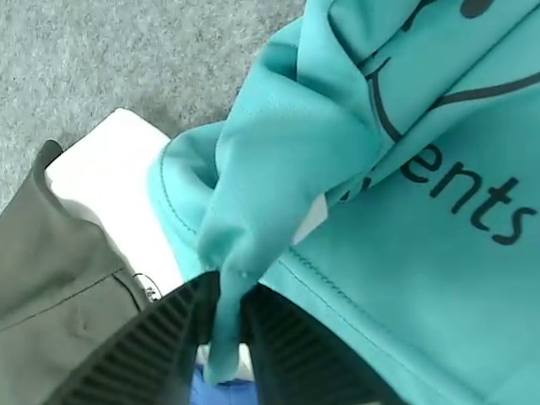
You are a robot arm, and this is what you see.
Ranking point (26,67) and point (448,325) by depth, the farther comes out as point (26,67).
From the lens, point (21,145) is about 261 millimeters away.
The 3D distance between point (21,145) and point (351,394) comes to 249 millimeters.
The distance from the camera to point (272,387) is 89 millimeters.
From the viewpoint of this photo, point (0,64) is 275 millimeters away.
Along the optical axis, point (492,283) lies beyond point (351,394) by 48 millimeters.
